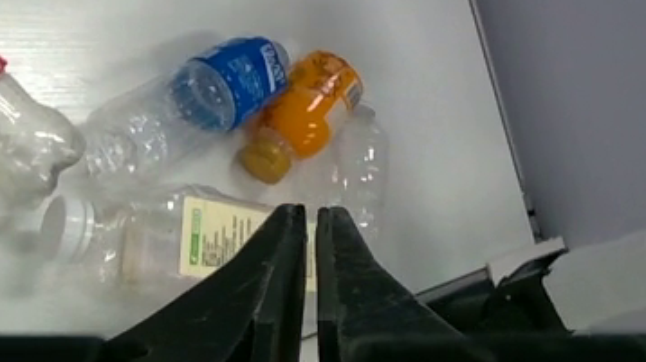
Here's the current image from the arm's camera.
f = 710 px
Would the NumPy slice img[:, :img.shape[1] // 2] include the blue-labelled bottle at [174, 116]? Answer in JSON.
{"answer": "yes"}

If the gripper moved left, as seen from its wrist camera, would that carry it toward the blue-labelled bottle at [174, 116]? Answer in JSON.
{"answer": "yes"}

